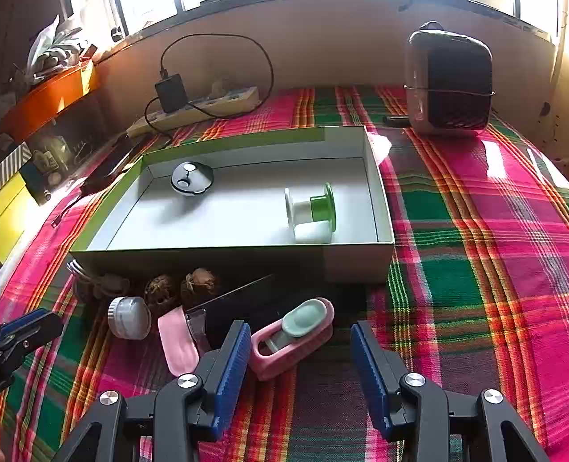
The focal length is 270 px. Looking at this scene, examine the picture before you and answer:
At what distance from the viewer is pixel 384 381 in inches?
2.76

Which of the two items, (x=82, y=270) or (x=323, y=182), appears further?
(x=323, y=182)

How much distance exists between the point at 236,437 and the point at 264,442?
15 millimetres

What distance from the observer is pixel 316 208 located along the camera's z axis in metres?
0.18

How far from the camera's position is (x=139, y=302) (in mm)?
151

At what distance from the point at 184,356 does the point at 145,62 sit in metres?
0.61

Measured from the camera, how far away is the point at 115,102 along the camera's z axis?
1.707 ft

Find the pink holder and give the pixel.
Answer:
[291,339]

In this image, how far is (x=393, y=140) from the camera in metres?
0.28

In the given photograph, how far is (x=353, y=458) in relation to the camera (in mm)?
89

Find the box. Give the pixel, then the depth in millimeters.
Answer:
[358, 263], 143 millimeters

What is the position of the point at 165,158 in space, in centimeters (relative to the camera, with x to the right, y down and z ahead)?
(-13.3, -8.3, 28.1)

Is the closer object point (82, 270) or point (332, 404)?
point (332, 404)

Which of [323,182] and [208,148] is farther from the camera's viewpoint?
[208,148]

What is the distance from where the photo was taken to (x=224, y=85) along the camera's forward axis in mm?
456

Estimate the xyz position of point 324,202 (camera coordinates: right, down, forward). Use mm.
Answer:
(25, -19, 175)

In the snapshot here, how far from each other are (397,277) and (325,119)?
26.2 cm

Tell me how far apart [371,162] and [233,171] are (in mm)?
136

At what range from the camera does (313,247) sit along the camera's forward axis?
0.453 ft
